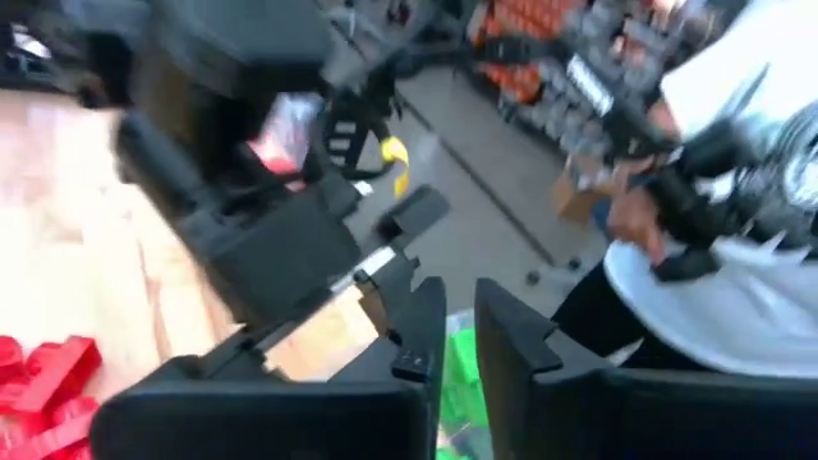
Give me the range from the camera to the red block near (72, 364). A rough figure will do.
approximately 13 inches
